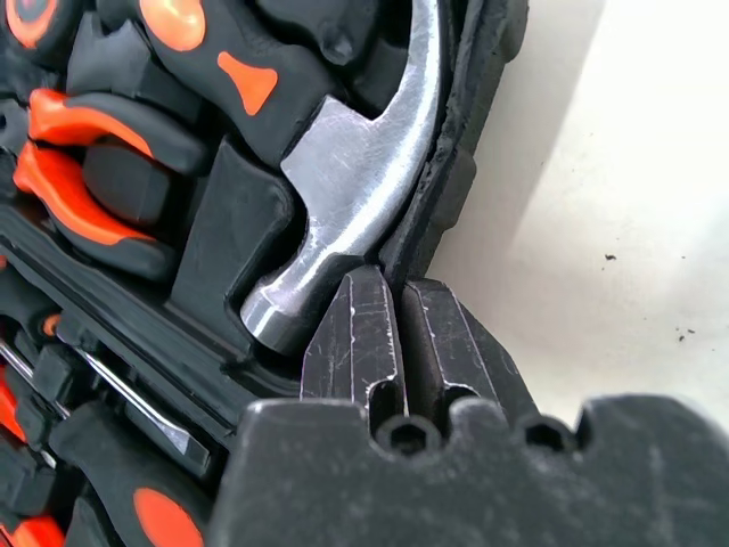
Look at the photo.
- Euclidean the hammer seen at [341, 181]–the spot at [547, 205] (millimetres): 54
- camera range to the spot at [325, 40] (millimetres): 110
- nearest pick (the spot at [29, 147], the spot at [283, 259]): spot at [283, 259]
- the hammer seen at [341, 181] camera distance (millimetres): 94
